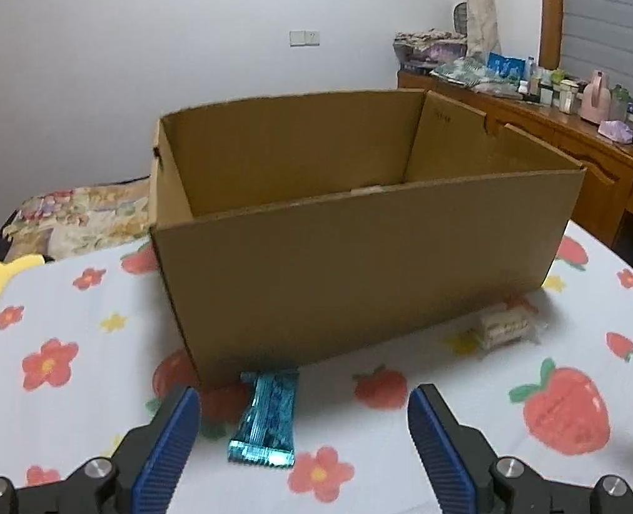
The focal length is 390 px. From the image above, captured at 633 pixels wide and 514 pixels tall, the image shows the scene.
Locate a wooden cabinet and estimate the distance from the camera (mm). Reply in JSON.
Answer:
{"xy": [617, 169], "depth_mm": 998}

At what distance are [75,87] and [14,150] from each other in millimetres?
488

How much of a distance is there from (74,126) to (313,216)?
203.3 cm

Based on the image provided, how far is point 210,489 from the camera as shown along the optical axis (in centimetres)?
17.4

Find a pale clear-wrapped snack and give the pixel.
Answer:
(501, 327)

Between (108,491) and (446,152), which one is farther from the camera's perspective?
(446,152)

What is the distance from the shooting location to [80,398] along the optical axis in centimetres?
21.6

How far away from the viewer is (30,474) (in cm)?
16.2

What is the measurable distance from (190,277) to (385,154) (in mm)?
333

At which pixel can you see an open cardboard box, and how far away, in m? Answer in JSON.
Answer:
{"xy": [359, 257], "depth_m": 0.205}

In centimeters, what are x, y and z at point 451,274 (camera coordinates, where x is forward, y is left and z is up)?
(24.5, -9.0, -1.0)

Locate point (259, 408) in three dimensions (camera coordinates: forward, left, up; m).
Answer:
(0.200, 0.032, -0.084)

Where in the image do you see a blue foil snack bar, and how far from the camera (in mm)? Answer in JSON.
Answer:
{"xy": [266, 418], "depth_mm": 198}

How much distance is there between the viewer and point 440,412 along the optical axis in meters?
0.093

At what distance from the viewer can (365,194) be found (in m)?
0.181

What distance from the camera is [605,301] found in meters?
0.297

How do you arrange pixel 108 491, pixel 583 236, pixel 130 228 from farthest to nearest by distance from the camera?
pixel 130 228
pixel 583 236
pixel 108 491

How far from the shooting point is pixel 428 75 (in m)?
1.906

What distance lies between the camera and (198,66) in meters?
1.743

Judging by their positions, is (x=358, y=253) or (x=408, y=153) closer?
(x=358, y=253)

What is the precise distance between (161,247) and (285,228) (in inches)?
2.25
